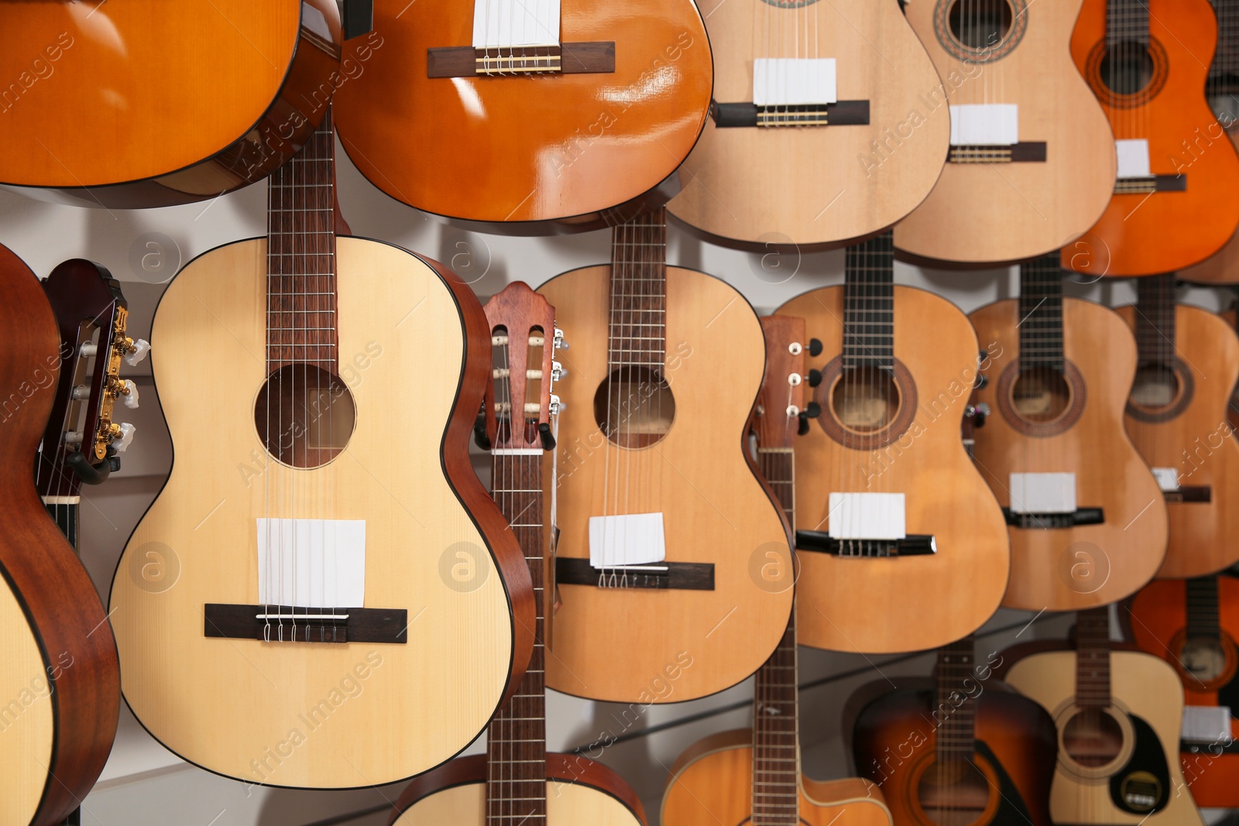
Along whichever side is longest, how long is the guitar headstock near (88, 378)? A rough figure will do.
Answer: 182mm.
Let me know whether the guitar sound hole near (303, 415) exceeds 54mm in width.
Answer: Yes.
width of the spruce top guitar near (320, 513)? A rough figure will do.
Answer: 300mm.
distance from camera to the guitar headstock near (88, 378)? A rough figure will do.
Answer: 847mm.
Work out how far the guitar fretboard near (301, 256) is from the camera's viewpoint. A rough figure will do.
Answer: 921mm.
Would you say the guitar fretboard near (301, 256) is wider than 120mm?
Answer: No.
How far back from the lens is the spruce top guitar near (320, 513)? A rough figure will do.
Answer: 906mm.
